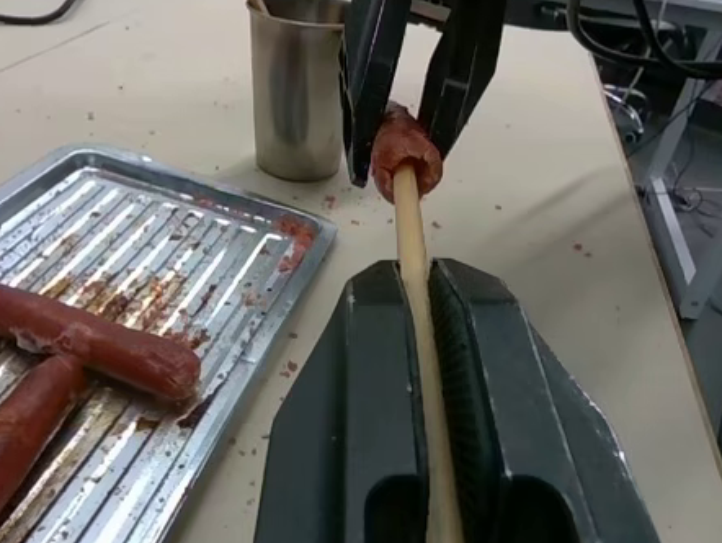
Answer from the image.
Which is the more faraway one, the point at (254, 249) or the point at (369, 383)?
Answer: the point at (254, 249)
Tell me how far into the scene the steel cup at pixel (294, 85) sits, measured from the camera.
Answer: around 32.4 centimetres
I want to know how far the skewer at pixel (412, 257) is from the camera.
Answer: around 10.8 centimetres
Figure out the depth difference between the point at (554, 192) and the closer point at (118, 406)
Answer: around 16.4 centimetres
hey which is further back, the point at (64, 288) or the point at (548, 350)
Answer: the point at (64, 288)
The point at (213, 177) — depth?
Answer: around 35.1 centimetres
